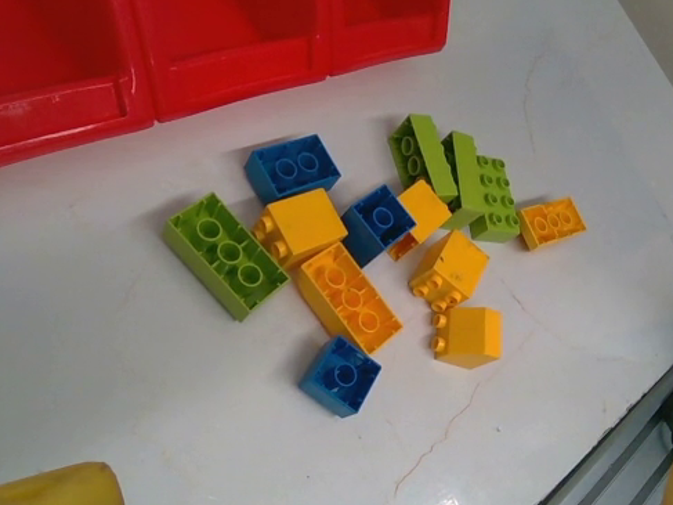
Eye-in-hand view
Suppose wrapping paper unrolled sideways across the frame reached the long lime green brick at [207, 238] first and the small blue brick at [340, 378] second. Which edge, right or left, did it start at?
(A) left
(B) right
A
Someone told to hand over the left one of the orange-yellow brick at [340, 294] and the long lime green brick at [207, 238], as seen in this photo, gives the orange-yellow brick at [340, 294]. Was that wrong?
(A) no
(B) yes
B
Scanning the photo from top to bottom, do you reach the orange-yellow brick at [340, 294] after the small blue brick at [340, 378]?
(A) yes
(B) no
B
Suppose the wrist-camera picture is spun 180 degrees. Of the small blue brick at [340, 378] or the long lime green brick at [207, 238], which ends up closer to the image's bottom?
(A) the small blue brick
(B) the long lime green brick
B
